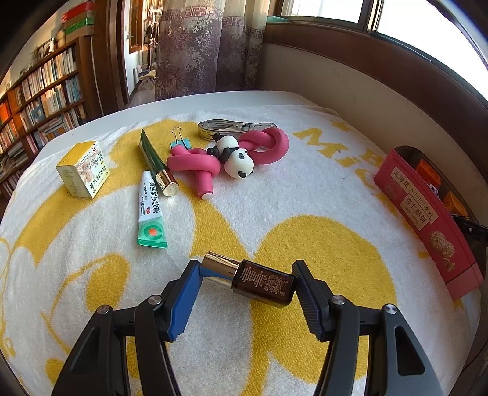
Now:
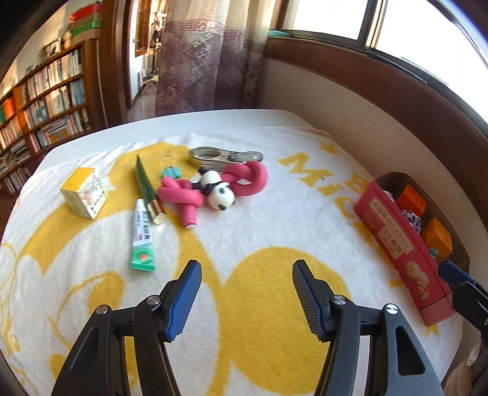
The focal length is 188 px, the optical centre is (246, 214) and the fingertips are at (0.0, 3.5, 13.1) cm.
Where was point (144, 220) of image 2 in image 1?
[152, 192]
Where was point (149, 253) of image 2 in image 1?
[159, 227]
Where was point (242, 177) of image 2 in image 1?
[261, 144]
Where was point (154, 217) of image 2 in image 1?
[164, 188]
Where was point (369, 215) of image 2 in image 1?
[390, 186]
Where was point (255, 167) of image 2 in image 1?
[274, 134]
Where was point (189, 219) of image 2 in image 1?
[205, 188]
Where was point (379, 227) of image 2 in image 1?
[401, 197]
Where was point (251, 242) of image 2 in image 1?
[278, 211]
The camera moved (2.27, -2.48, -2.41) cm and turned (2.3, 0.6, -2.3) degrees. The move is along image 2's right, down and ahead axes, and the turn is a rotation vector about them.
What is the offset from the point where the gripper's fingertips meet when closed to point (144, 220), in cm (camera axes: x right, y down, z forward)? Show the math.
Match in image 1: (152, 192)
Lens distortion: too large to triangulate
Estimated depth ≈ 18.7 cm
Right of the camera ≈ -11.4 cm
Down from the camera ≈ 0.7 cm
From the fingertips = (right, down, depth) − fingertips = (-11.4, 0.7, 18.7) − (0.0, 3.5, 13.1) = (-11.4, -2.8, 5.6) cm
Between the fingers? no
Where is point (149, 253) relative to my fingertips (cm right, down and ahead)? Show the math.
Match in image 1: (159, 227)
Lens distortion: too large to triangulate
Estimated depth ≈ 16.5 cm
Right of the camera ≈ -9.6 cm
Down from the camera ≈ 3.9 cm
From the fingertips = (right, down, depth) − fingertips = (-9.6, 3.9, 16.5) − (0.0, 3.5, 13.1) = (-9.6, 0.4, 3.4) cm
Between the fingers? no
